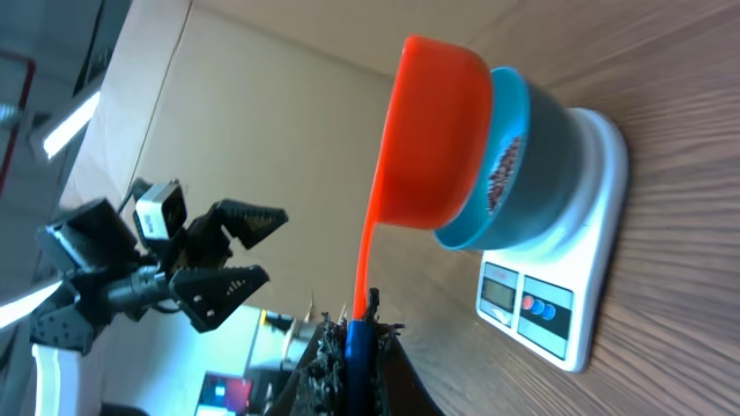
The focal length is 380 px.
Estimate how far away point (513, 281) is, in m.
0.37
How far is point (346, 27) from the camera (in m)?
0.80
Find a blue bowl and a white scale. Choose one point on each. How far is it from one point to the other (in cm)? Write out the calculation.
Blue bowl: at (530, 117), depth ≈ 26.5 cm
White scale: at (540, 282), depth ≈ 33.0 cm
Difference in the image plane ≈ 13.6 cm
Depth difference = 33.0 − 26.5 = 6.5 cm
Distance = √(difference in the image plane² + depth difference²) = √(13.6² + 6.5²) = 15.1 cm
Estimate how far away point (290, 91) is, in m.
1.02
